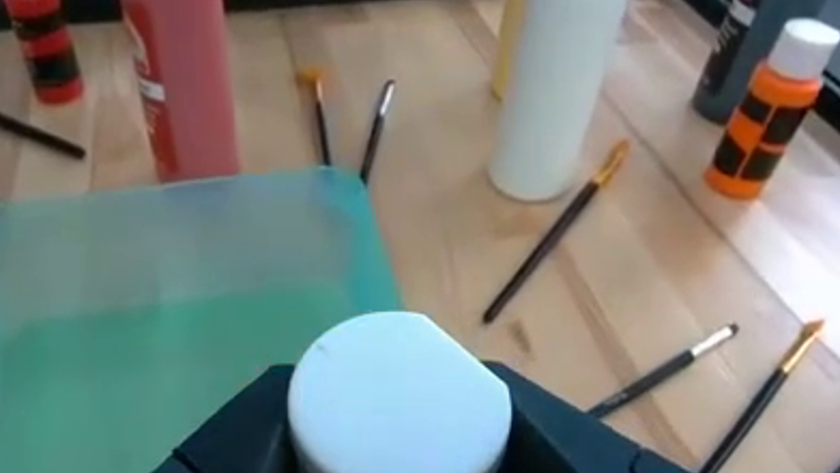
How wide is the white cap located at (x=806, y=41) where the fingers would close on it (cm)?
2.8 centimeters

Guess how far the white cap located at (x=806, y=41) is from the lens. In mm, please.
352 millimeters

